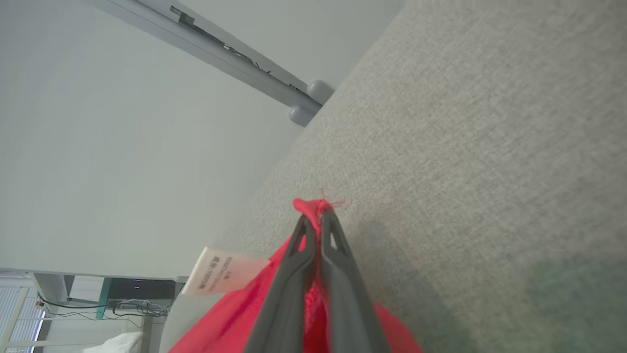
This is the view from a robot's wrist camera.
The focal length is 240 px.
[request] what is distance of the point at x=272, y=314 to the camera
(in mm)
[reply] It's roughly 60 mm from the lens.
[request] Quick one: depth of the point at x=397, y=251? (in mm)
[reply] Around 111 mm.
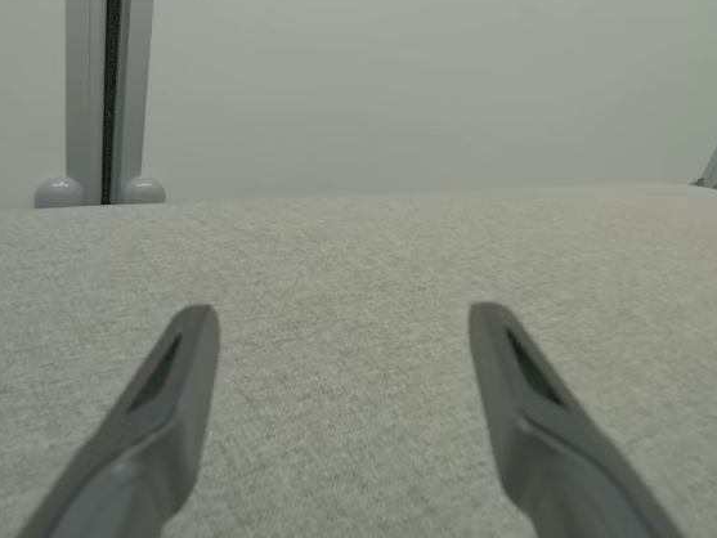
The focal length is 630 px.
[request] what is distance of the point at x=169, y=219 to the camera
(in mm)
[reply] It's roughly 246 mm from the lens.
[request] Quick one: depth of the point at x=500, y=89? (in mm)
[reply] Around 732 mm.
